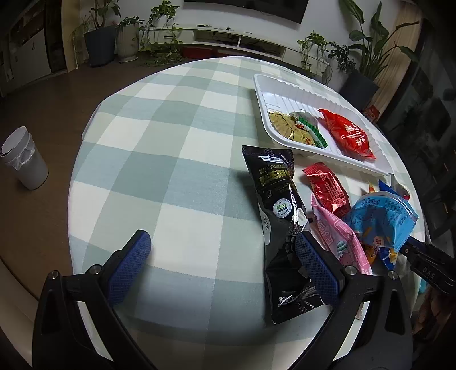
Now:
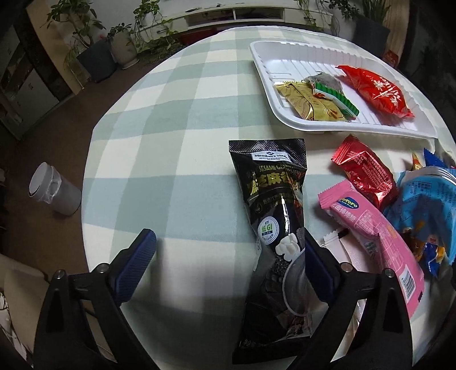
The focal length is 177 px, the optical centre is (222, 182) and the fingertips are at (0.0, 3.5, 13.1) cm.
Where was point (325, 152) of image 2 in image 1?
[297, 168]
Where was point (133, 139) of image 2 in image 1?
[141, 121]
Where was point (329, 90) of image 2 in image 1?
[308, 124]
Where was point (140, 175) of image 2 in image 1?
[144, 151]
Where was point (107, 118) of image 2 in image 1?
[117, 97]
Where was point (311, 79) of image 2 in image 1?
[296, 114]
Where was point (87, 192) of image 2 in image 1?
[85, 154]
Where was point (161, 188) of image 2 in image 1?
[163, 165]
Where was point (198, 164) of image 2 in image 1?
[199, 154]
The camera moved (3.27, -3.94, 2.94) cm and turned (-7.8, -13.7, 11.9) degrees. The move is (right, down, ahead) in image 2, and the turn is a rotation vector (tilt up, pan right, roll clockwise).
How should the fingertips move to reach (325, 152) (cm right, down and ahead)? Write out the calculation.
Match in image 1: (297, 168)
Lens distortion: large, but it mostly cancels out here
Corrected for the turn = (297, 168) rotated by (7.8, 13.7, -11.9) degrees = (348, 116)
Shift in y = 116 - 152 = -36 px
Pixels from centre = 116 - 182 = -66 px
Depth = (focal length * move down - pixels from centre * move ahead) / shift = (177 * (-3.94) - (-66) * 2.94) / (-36) = (-697.38 - (-194.04)) / (-36) = -503.34 / (-36) = 14.0 cm
Right of the camera ≈ 9.4 cm
Down from the camera ≈ -2.8 cm
Offset = (right, down, depth) - fingertips = (9.4, -2.8, 14.0) - (0.0, 3.5, 13.1) = (9.4, -6.3, 0.9) cm
If I closed now, would that point be between the fingertips? no
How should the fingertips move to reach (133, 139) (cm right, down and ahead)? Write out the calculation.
Match in image 1: (141, 121)
Lens distortion: large, but it mostly cancels out here
Corrected for the turn = (141, 121) rotated by (7.8, 13.7, -11.9) degrees = (173, 113)
Shift in x = 173 - 133 = 40 px
Pixels from centre = 173 - 222 = -49 px
Depth = (focal length * move right - pixels from centre * move ahead) / shift = (177 * 3.27 - (-49) * 2.94) / 40 = (578.79 - (-144.06)) / 40 = 722.85 / 40 = 18.1 cm
Right of the camera ≈ -10.3 cm
Down from the camera ≈ -5.0 cm
Offset = (right, down, depth) - fingertips = (-10.3, -5.0, 18.1) - (0.0, 3.5, 13.1) = (-10.3, -8.5, 5.0) cm
If I closed now, would that point be between the fingertips? no
